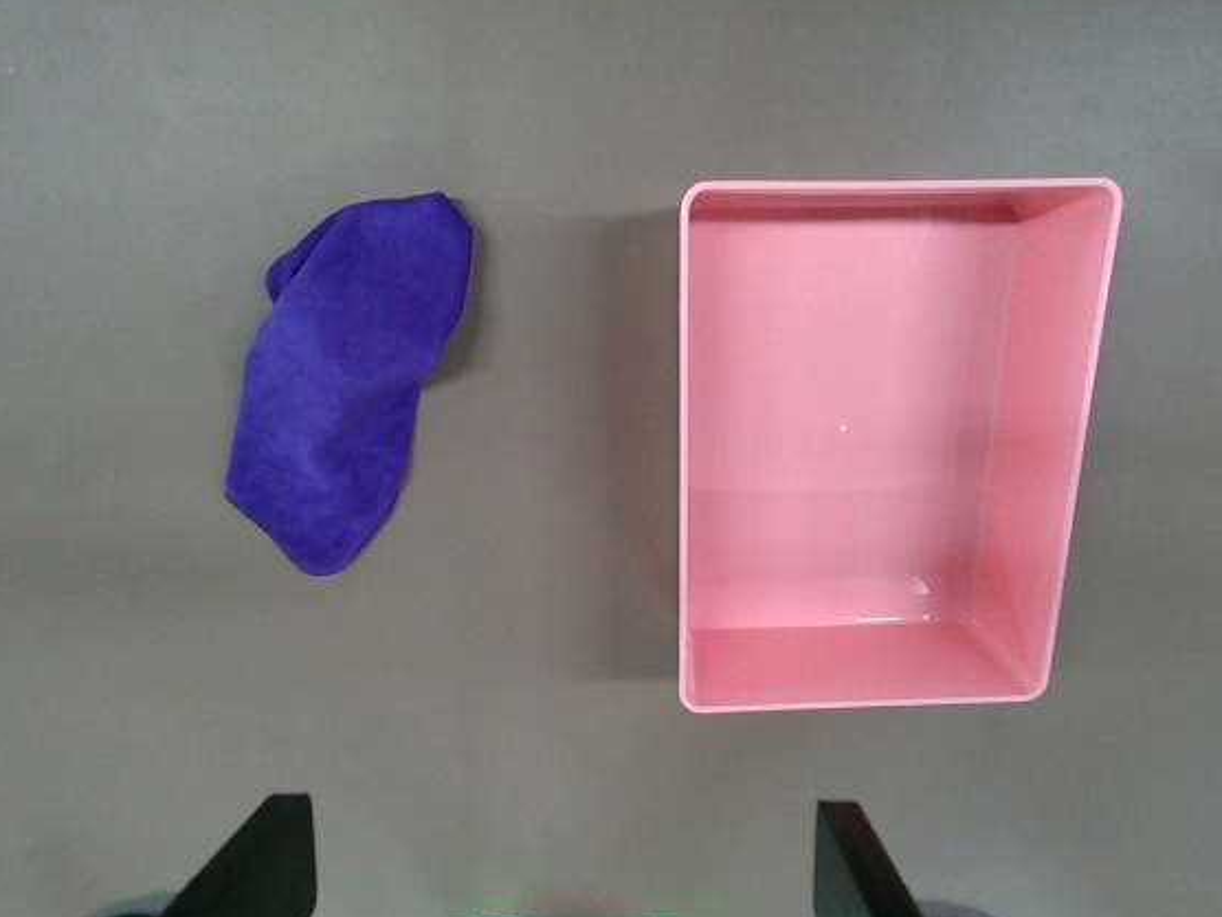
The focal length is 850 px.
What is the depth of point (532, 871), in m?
0.71
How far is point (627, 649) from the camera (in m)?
0.64
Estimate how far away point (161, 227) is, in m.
0.54
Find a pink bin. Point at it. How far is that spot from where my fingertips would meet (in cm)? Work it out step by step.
Where the fingertips would meet: pixel (573, 816), depth ~ 16.4 cm
Pink bin: pixel (891, 337), depth ~ 56.9 cm
Ahead = object depth - fingertip depth = 56.9 - 16.4 = 40.5 cm
Right of the fingertips ~ 18.6 cm
Down from the fingertips ~ -17.3 cm
Distance = sqrt(ahead**2 + right**2 + down**2) = sqrt(40.5**2 + 18.6**2 + (-17.3)**2) = 47.8 cm
